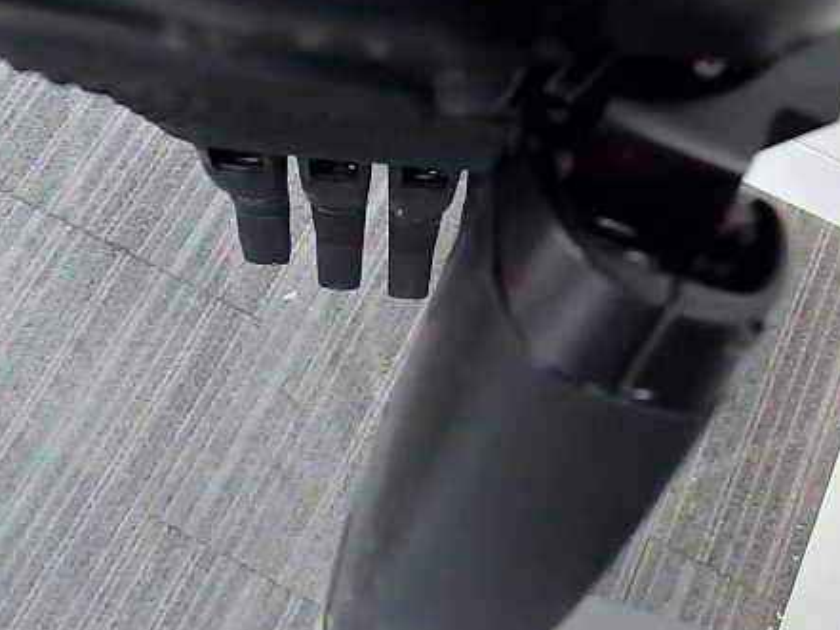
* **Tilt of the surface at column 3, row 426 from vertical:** 90°
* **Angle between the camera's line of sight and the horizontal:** 80°
